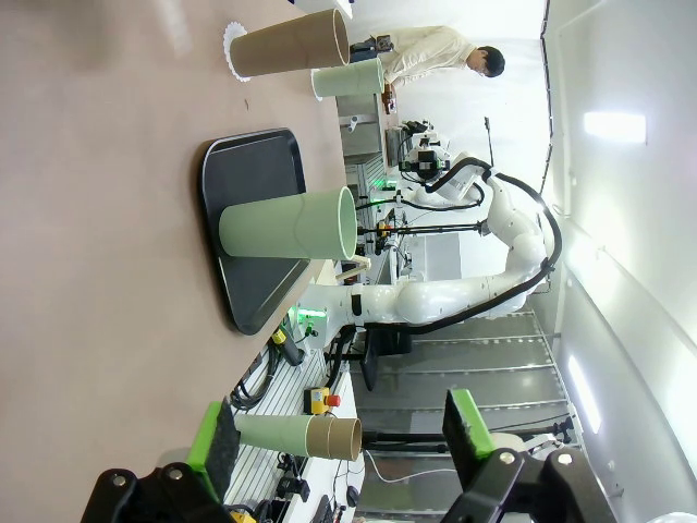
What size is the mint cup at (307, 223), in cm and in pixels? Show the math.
Actual size ≈ 16.9 cm
Opposite edges: (219, 223), (356, 223)
Size in pixels = 356 - 219 = 137 px
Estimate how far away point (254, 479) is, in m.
0.79
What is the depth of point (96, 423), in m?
0.26
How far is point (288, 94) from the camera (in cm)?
71.8
